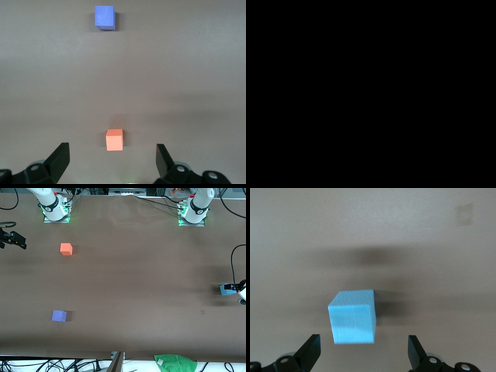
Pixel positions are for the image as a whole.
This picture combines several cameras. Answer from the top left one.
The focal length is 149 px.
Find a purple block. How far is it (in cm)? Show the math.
Location: (104, 17)
Endpoints: (94, 17), (115, 17)
Apparent size = 115 − 94 = 21 px
Real size ≈ 6.6 cm
Distance from the camera = focal length × real size / apparent size = 149 × 6.6 / 21 = 46.8 cm
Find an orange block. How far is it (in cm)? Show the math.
Location: (114, 140)
Endpoints: (114, 129), (114, 151)
Apparent size = 151 − 129 = 22 px
Real size ≈ 8.3 cm
Distance from the camera = focal length × real size / apparent size = 149 × 8.3 / 22 = 56.2 cm
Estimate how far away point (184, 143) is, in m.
0.62
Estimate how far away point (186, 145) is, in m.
0.63
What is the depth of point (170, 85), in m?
0.57
